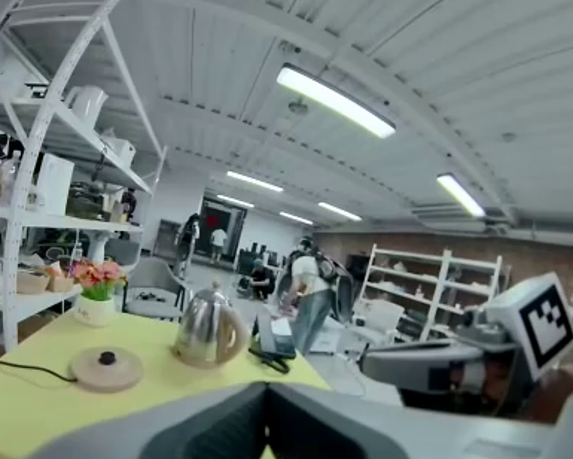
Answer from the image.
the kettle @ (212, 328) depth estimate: 50 cm.
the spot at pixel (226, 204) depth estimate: 551 cm.
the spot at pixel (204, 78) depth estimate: 242 cm.
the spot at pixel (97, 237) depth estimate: 138 cm.
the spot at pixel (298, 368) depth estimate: 61 cm.
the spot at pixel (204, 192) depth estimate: 551 cm.
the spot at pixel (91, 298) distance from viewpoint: 48 cm.
